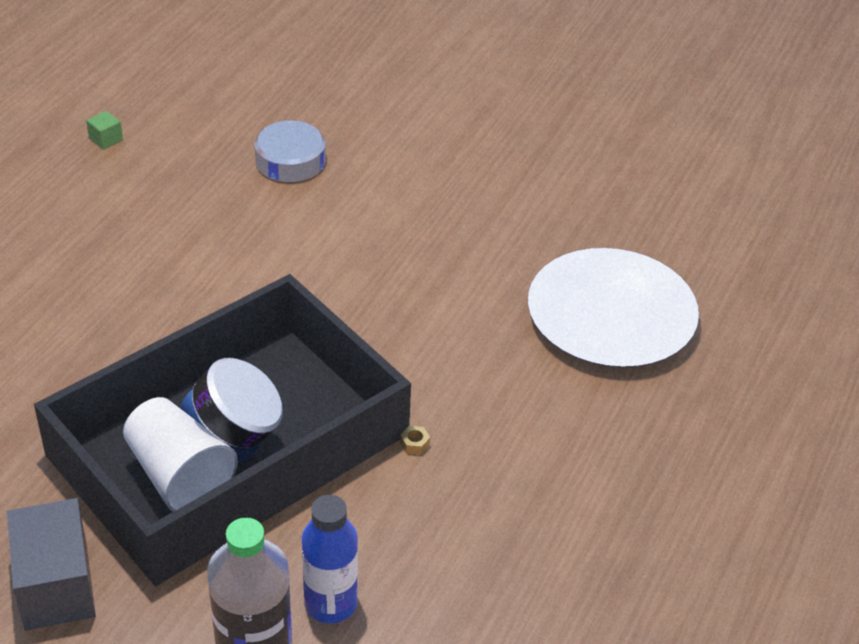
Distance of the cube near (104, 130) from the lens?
1.77m
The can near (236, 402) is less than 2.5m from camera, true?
yes
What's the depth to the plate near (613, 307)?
1.62m
